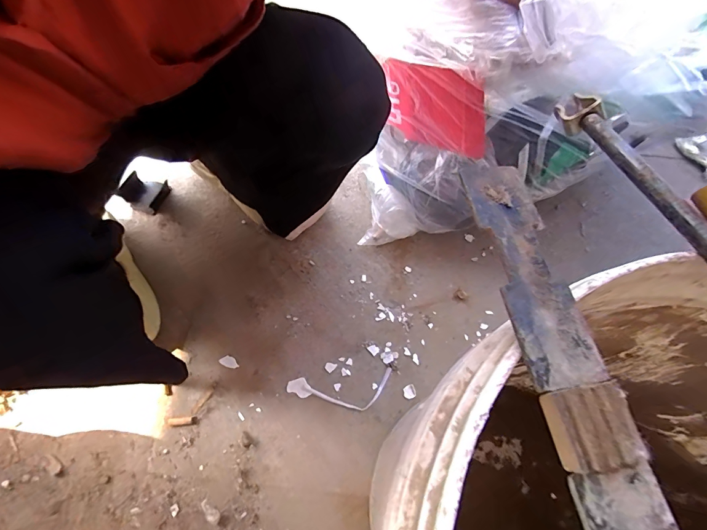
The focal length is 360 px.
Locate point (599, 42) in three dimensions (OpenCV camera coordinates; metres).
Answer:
(0.230, -0.208, 0.341)

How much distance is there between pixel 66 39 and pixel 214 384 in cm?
40.5

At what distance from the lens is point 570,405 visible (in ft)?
0.410

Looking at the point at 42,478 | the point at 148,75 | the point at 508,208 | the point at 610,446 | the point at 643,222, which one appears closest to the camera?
the point at 610,446

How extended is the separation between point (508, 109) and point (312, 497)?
51.8 cm

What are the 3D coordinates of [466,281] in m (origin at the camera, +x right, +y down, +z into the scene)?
(0.173, 0.026, 0.557)

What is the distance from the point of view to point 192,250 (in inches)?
22.42

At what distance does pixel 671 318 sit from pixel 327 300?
394mm

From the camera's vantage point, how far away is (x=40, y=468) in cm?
43.5

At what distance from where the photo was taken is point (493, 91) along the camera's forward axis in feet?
1.388

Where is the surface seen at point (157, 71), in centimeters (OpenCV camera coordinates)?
(-13.1, -13.0, 24.4)

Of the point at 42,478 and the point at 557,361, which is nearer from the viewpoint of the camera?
the point at 557,361

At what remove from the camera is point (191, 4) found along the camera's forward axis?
0.687 feet

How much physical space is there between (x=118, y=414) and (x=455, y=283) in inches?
19.39

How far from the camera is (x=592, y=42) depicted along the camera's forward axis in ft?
1.128

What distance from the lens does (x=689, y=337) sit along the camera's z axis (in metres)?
0.236

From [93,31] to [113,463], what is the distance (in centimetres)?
46.7

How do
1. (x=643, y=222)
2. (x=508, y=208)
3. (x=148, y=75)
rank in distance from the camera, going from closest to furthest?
(x=508, y=208), (x=148, y=75), (x=643, y=222)

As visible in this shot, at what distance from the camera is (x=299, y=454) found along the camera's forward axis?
452 millimetres

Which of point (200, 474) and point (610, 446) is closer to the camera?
point (610, 446)

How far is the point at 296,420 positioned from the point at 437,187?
0.370m

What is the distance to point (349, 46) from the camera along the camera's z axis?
27.6 centimetres
